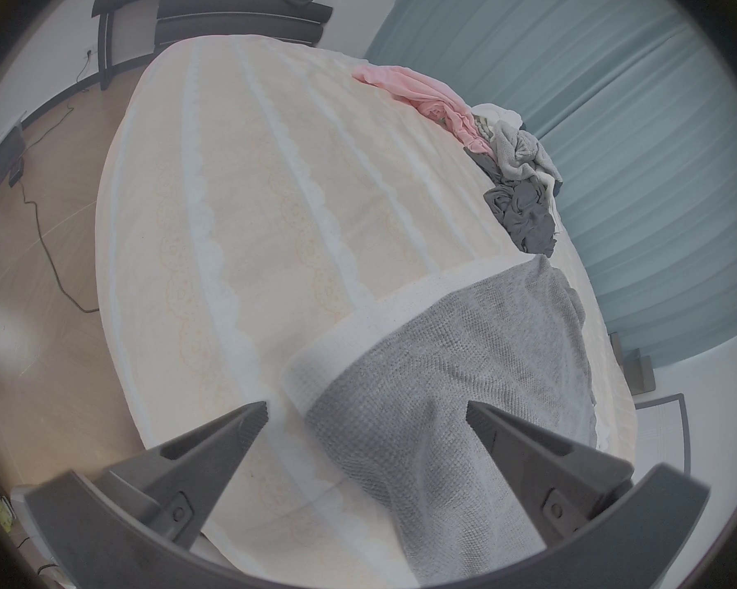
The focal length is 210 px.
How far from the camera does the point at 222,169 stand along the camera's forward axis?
0.401ft

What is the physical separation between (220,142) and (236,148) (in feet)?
0.054

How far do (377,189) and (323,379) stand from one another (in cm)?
16.4

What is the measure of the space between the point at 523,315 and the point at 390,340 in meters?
0.187

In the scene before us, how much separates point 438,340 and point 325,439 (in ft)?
0.331

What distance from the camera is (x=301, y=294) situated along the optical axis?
120 mm

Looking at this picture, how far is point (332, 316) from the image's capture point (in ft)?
0.405

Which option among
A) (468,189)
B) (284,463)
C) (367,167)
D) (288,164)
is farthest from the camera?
(468,189)

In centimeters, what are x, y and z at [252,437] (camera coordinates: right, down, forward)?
(-4.9, 6.0, 7.3)

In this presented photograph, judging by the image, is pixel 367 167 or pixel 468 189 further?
pixel 468 189

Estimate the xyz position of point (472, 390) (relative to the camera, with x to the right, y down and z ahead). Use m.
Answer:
(0.077, 0.070, 0.140)

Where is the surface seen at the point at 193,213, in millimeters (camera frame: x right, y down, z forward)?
(-109, -52, 106)

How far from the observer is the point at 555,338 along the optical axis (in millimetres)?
235

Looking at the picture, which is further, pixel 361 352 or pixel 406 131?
pixel 406 131

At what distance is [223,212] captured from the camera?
114mm

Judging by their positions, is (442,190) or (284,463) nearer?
(284,463)

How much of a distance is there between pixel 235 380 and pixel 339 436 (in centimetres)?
6.0

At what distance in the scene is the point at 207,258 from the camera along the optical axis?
4.02 inches

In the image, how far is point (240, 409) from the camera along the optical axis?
0.073m

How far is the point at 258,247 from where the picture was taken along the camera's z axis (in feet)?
0.384

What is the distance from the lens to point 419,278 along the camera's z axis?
16.6 cm

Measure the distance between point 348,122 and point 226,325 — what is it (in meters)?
0.256

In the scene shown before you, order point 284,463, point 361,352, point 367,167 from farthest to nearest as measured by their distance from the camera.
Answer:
point 367,167 → point 361,352 → point 284,463
